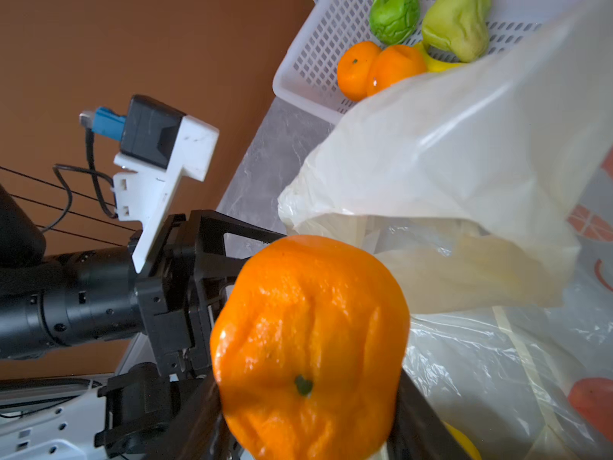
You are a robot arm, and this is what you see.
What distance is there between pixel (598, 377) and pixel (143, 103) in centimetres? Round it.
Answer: 35 centimetres.
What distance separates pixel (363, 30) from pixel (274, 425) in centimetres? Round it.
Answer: 52 centimetres.
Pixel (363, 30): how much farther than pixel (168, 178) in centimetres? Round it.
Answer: 27 centimetres.
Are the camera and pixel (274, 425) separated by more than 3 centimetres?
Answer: Yes.
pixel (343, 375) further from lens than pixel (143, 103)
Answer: No.
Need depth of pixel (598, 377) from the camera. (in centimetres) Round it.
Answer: 19 centimetres.
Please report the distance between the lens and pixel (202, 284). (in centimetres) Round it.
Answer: 15 centimetres.
